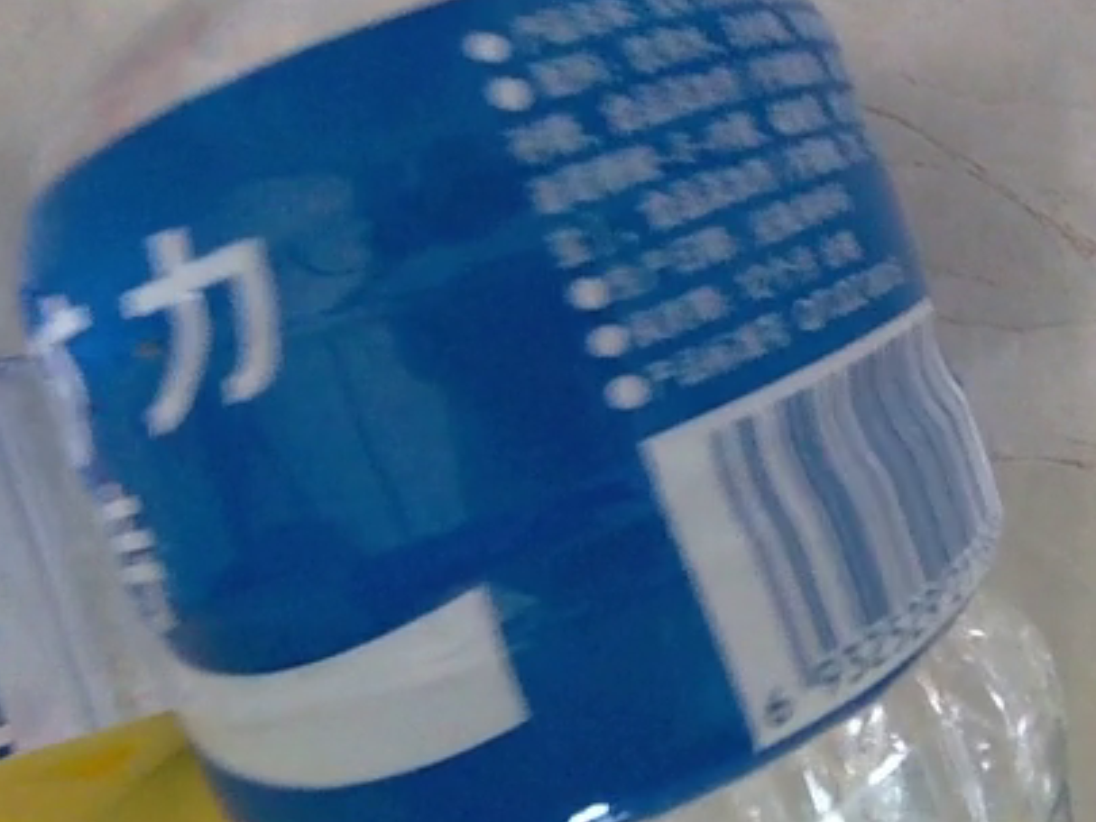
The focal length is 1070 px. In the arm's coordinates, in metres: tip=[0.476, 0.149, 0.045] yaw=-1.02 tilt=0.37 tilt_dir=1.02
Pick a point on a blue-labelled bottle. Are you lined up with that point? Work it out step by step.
Blue-labelled bottle: at (477, 379)
Spot straight below the gripper: (739, 632)
Error right in the picture ≈ -0.008 m
Error up in the picture ≈ 0.037 m
Picture right, in the arm's axes = (cos(yaw), sin(yaw)) = (cos(-1.02), sin(-1.02)) = (0.523, -0.852)
Picture up, in the arm's axes = (-sin(yaw), cos(yaw)) = (0.852, 0.523)
Move = error right × picture right + error up × picture up = -0.008 × (0.523, -0.852) + 0.037 × (0.852, 0.523) = (0.027, 0.026) m
New position = tip + move = (0.476, 0.149) + (0.027, 0.026) = (0.503, 0.175) m
Distance to move = √(0.027² + 0.026²) = 0.037 m
Lined up (within 0.02 m)? 0.037 ≥ 0.02, so no
